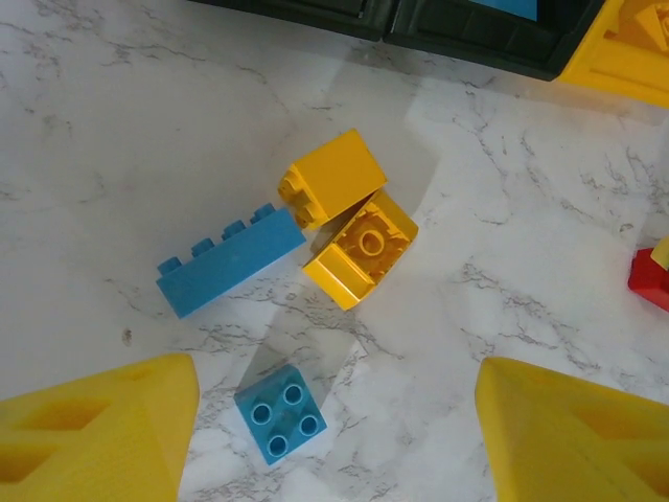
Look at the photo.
In this image, is the small blue lego near (280, 408) narrower than 2.6 inches?

yes

Between the red lego near (650, 280) and the long blue lego near (230, 258), what's closest to the camera?

the long blue lego

Estimate the camera's range to the small blue lego near (280, 408). Give it in inches.

about 7.3 inches

